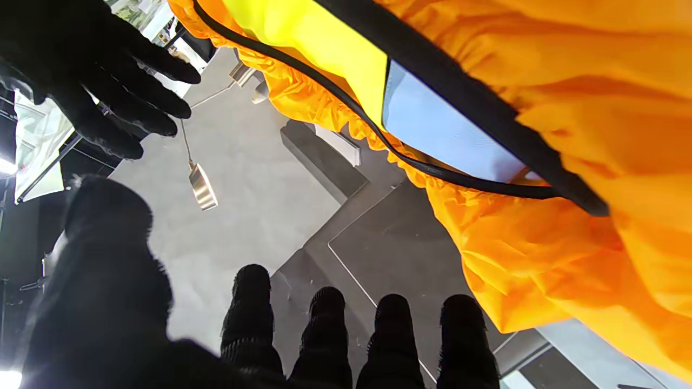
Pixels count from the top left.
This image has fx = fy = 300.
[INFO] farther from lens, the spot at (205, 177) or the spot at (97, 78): spot at (205, 177)
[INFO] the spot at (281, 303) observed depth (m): 0.636
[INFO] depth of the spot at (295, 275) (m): 0.653
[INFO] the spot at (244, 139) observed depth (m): 0.897
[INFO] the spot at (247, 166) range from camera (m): 0.849
